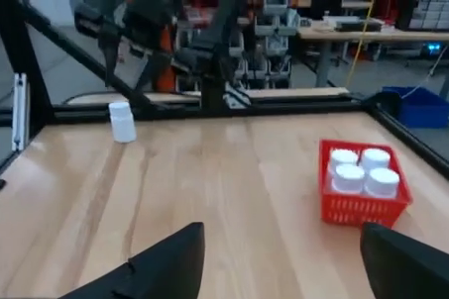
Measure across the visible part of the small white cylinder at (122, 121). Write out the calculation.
Actual size ≈ 7.5 cm
Opposite edges: (119, 102), (126, 142)
Apparent size = √((126 − 119)² + (142 − 102)²) = 41 px
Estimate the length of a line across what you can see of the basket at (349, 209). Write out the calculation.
Actual size ≈ 11.2 cm
Opposite edges: (318, 181), (408, 186)
Apparent size = √((408 − 318)² + (186 − 181)²) = 90 px
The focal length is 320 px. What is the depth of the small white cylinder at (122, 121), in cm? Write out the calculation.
Depth = focal length × actual size / apparent size = 320 × 7.5 / 41 = 58.5 cm
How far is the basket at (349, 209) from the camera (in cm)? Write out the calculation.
Depth = focal length × actual size / apparent size = 320 × 11.2 / 90 = 39.8 cm
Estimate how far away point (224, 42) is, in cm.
65.0
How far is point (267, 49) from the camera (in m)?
2.185
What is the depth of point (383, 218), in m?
0.407
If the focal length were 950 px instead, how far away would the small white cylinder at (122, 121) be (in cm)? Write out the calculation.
Depth = focal length × actual size / apparent size = 950 × 7.5 / 41 = 173.8 cm
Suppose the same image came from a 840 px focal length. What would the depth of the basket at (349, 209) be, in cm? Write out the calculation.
Depth = focal length × actual size / apparent size = 840 × 11.2 / 90 = 104.5 cm
